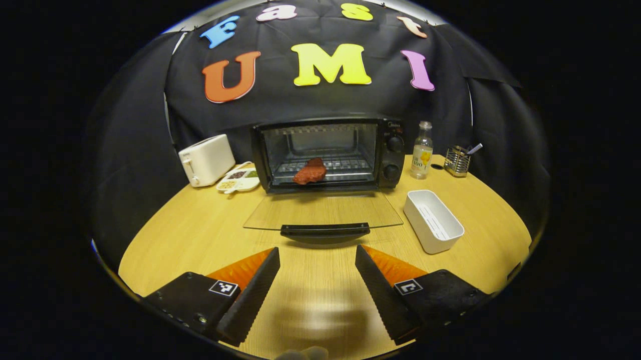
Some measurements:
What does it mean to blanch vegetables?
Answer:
Boil briefly, then cool in ice water
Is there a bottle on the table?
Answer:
Yes, a clear bottle stands on the table.
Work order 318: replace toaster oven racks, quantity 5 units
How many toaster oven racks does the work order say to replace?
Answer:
The work order says to replace 5 units.
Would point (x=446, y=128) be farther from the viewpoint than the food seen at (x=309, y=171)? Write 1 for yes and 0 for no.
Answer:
1
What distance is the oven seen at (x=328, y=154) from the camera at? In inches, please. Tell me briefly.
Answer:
About 20.6 inches from the camera.
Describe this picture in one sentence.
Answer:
A two-jawed gripper faces an open toaster oven on a wooden table, with a few other items around it and colourful letters on a dark curtain behind.
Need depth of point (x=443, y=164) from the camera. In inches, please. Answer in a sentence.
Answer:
I'd say 19.7 inches.
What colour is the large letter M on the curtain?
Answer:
Yellow
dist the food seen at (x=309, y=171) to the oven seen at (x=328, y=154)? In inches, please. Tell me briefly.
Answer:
Roughly 6.8 inches.
